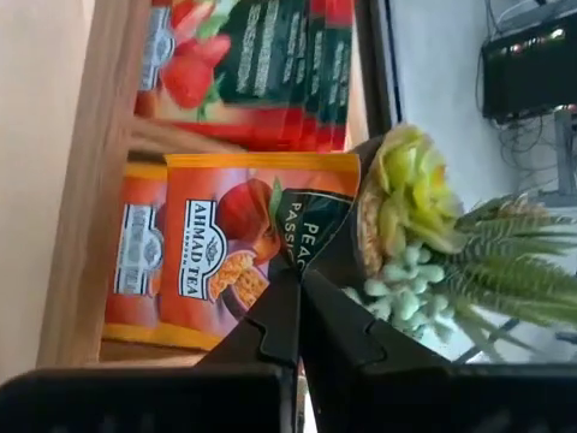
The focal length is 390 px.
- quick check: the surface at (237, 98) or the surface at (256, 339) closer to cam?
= surface at (256, 339)
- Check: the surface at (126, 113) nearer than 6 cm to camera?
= no
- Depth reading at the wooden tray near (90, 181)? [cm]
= 12.7
